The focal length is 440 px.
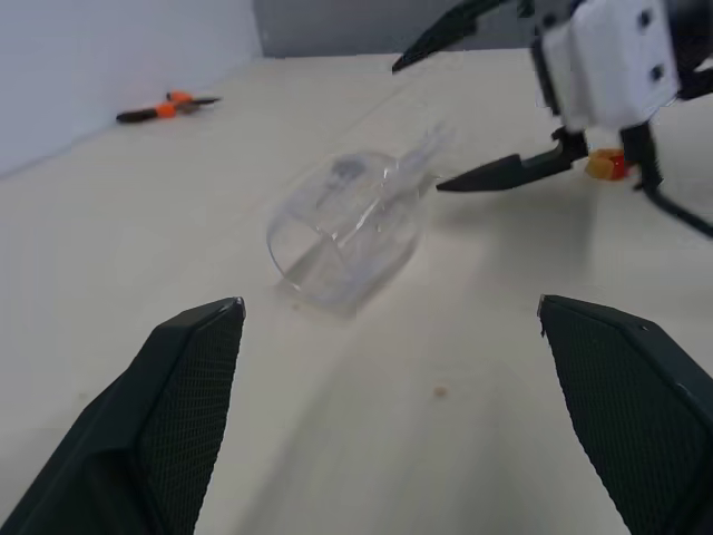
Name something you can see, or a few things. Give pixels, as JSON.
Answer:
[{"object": "glass", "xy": [345, 224]}]

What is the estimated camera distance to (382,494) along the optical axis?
6.74 inches

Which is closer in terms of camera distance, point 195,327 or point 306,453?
point 195,327

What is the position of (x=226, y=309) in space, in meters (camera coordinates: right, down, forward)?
(-0.028, 0.009, 0.092)

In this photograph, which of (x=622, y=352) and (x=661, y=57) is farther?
(x=661, y=57)

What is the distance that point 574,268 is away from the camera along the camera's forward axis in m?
0.257

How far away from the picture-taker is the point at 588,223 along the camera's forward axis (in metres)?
0.285

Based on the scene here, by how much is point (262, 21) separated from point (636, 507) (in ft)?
3.298

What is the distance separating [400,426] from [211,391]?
13.2cm

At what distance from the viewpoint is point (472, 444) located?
0.589 feet

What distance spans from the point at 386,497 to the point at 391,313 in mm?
101

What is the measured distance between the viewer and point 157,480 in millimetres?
61

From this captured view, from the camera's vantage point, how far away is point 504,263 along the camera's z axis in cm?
26.9

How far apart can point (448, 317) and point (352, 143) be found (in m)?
0.273

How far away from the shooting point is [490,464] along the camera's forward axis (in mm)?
169

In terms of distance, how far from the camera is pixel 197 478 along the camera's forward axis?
0.237 feet

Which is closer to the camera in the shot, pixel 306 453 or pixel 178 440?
pixel 178 440

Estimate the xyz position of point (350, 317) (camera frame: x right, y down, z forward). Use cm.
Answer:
(-0.5, 2.9, 25.1)
